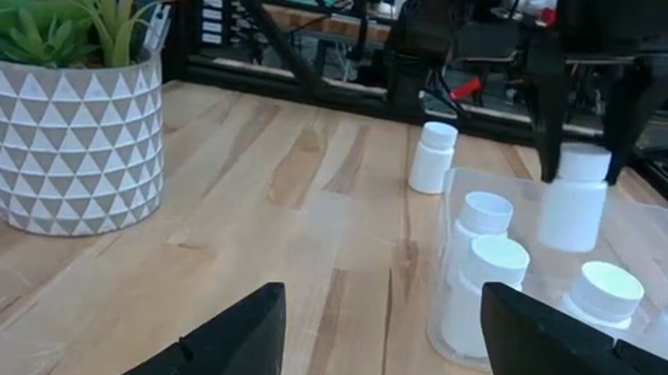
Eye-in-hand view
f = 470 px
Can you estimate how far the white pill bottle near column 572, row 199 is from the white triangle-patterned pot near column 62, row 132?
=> 34.2 cm.
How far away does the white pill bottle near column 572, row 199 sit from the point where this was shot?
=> 31.0 cm.
